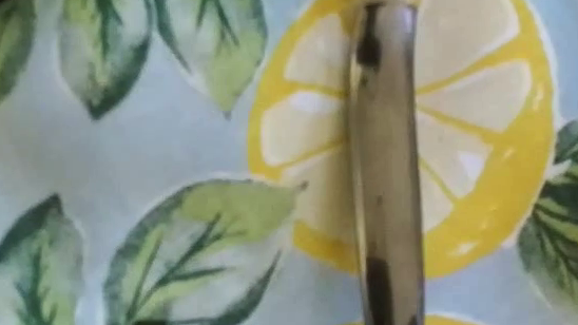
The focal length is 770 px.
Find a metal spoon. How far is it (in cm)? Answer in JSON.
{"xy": [383, 136], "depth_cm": 17.7}
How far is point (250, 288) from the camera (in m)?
0.182
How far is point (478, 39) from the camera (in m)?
0.184
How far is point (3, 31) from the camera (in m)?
0.170
